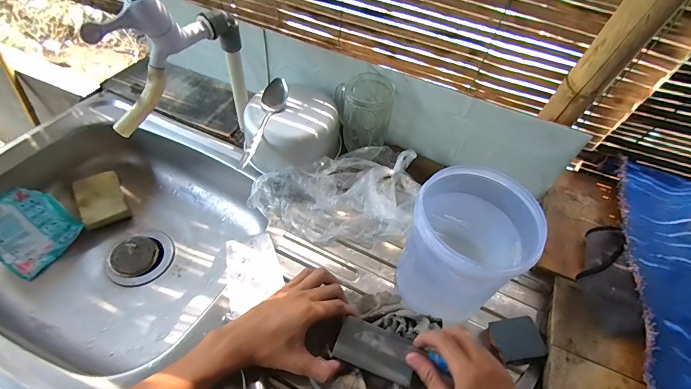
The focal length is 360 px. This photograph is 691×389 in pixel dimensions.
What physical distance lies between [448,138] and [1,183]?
28.12 inches

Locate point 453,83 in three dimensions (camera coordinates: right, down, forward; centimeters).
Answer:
(19.4, -20.0, 63.9)

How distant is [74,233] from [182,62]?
0.386 m

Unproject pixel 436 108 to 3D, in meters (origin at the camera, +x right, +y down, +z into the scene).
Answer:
(0.143, -0.135, 0.557)

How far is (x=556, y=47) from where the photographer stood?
52.6cm

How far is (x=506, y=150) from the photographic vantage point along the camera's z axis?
544 millimetres

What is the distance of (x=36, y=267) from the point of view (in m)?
0.574

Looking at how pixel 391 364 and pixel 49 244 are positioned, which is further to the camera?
pixel 49 244

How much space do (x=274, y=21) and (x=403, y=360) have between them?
2.143ft

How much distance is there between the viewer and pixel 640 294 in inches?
17.49

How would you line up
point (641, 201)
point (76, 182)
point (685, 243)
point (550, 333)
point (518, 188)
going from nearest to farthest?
point (518, 188)
point (550, 333)
point (685, 243)
point (641, 201)
point (76, 182)

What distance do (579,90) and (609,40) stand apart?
0.072m

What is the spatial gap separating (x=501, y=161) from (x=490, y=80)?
15.3cm

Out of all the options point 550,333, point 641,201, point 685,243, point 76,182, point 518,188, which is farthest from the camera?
point 76,182

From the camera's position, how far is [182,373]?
0.362 metres

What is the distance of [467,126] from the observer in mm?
549

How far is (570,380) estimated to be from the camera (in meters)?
0.405

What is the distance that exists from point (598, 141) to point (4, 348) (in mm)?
875

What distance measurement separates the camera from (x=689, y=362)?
41.5 centimetres

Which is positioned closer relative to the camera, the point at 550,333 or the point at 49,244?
the point at 550,333

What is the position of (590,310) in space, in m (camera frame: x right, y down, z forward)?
(0.309, 0.146, 0.449)

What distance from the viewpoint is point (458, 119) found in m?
0.549
